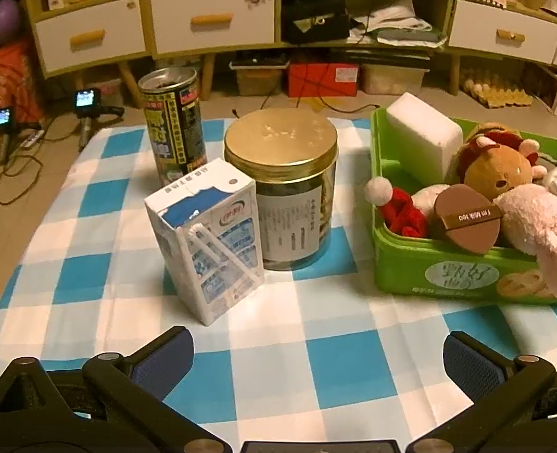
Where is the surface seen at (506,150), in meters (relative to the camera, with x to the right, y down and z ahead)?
(0.186, -0.066, 0.279)

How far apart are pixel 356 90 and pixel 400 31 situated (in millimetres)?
244

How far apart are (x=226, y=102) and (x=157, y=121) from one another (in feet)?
3.04

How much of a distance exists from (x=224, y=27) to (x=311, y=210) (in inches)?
37.32

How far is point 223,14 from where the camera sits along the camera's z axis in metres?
0.99

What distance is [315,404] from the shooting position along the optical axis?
0.773 ft

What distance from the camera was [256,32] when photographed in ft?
3.40

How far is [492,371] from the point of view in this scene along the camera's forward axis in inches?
3.54

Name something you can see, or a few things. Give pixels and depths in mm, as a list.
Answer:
- pink plush rabbit (537, 217): 209 mm
- brown bear (499, 171): 280 mm
- gold-lidded jar (288, 189): 259 mm
- green bin (478, 275): 261 mm
- tall drink can (173, 124): 319 mm
- white sponge (422, 137): 305 mm

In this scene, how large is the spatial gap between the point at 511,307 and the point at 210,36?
1.06 meters

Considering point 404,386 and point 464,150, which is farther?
point 464,150

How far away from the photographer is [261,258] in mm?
296

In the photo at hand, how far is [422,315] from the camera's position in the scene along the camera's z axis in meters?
0.28

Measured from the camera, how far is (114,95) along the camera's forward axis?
1152 mm

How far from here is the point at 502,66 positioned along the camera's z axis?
1.30 meters

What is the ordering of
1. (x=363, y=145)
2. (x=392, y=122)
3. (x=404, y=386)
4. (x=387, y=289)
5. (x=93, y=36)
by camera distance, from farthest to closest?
(x=93, y=36)
(x=363, y=145)
(x=392, y=122)
(x=387, y=289)
(x=404, y=386)

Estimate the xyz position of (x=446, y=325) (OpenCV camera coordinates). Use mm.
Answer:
(126, 75, 269)

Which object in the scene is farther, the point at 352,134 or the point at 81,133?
the point at 81,133
